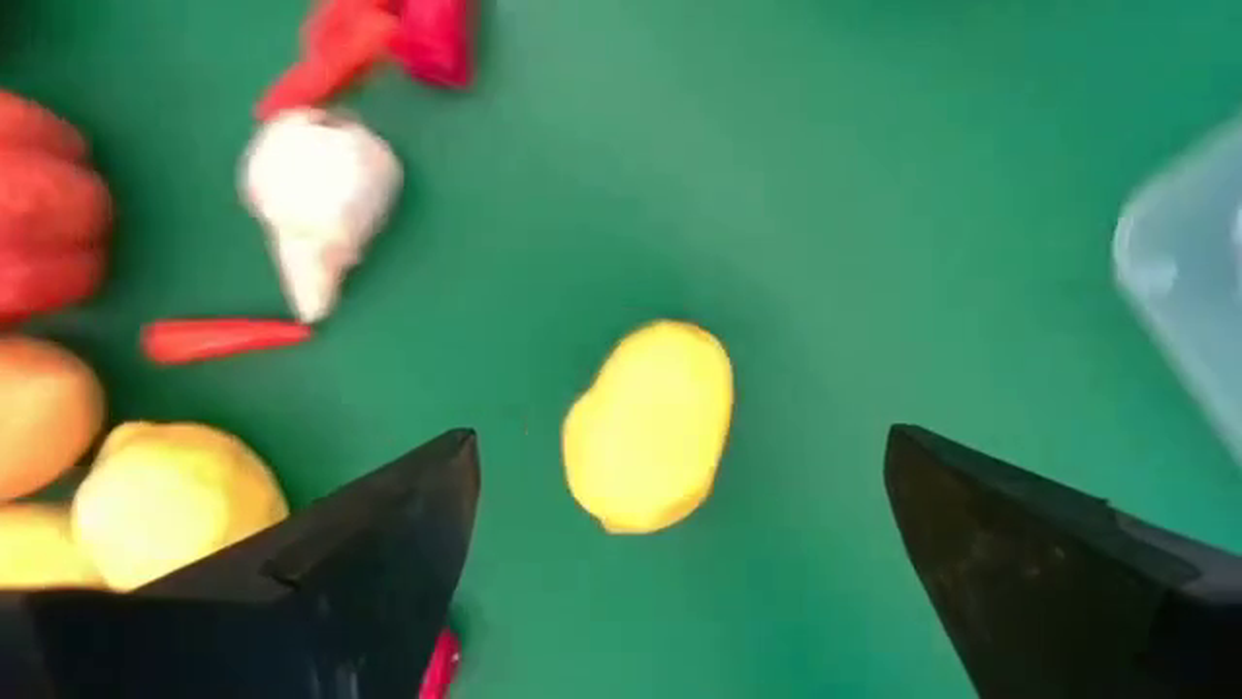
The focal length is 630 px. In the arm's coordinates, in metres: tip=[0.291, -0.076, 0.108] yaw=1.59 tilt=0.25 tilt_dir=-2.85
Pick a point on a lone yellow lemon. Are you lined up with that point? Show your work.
Lone yellow lemon: at (651, 426)
Spot straight below the gripper: (670, 373)
Gap right in the image ≈ -0.006 m
Gap up in the image ≈ -0.016 m
Image right, in the arm's axes = (cos(yaw), sin(yaw)) = (cos(1.59), sin(1.59)) = (-0.019, 1.000)
Image up, in the arm's axes = (-sin(yaw), cos(yaw)) = (-1.000, -0.019)
Move = gap right * image right + gap up * image up = -0.006 * (-0.019, 1.000) + (-0.016) * (-1.000, -0.019) = (0.016, -0.006) m
Goal = tip + move = (0.291, -0.076) + (0.016, -0.006) = (0.307, -0.082) m
Distance to move = sqrt(0.016^2 + (-0.006)^2) = 0.017 m
Lined up (within 0.02 m)? 0.017 < 0.02, so yes
